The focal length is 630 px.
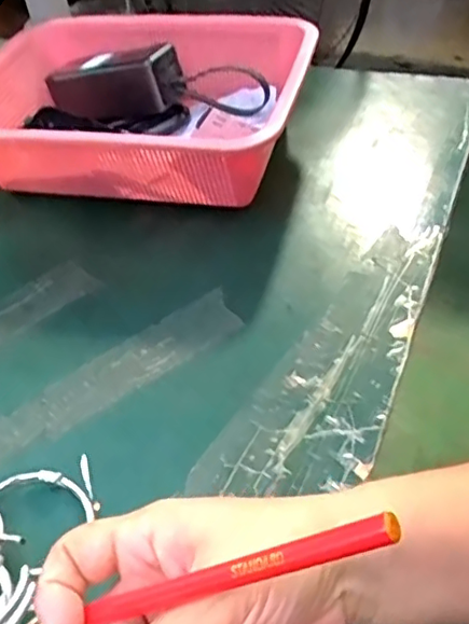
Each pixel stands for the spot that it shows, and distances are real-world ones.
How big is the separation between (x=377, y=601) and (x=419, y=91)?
520mm

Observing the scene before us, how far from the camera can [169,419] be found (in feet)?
1.291

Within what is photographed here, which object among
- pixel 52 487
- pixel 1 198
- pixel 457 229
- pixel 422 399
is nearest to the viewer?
pixel 52 487

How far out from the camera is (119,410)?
1.321 feet

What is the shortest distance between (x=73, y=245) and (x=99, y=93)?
168 mm

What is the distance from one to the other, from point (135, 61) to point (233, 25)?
0.101 m

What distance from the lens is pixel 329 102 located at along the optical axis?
63.3 cm

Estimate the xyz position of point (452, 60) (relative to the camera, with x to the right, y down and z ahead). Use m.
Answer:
(0.736, -0.848, 2.155)

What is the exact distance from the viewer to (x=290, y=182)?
55.4 centimetres

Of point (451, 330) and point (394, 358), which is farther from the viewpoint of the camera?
point (451, 330)

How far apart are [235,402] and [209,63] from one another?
37.4cm

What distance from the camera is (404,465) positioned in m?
1.238

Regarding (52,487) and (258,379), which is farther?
(258,379)

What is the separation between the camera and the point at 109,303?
1.552ft

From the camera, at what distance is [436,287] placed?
57.74 inches

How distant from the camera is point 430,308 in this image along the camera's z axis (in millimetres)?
1316

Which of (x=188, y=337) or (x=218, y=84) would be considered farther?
(x=218, y=84)

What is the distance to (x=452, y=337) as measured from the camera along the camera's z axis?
1271 millimetres

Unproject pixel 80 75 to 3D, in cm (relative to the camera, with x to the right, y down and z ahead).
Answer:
(-14.3, -21.9, 59.3)

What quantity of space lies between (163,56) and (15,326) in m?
0.281

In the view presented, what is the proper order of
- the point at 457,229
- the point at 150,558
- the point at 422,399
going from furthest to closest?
the point at 457,229 → the point at 422,399 → the point at 150,558

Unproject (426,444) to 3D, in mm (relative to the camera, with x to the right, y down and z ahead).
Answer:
(365, 253, 1191)

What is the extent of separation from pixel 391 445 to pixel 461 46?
148.9 cm
